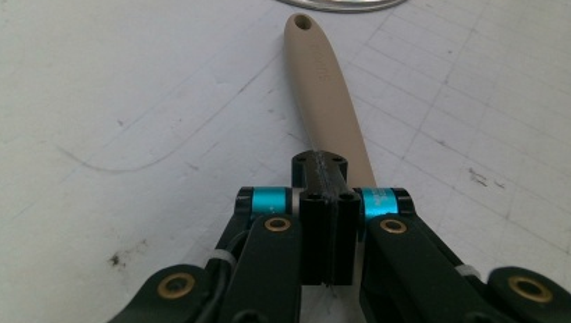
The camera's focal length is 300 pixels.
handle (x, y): [319, 73]
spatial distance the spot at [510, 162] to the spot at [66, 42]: 9 inches.
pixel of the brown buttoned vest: Brown buttoned vest not visible.
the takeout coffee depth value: Not in frame.
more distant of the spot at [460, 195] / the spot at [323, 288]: The spot at [460, 195].
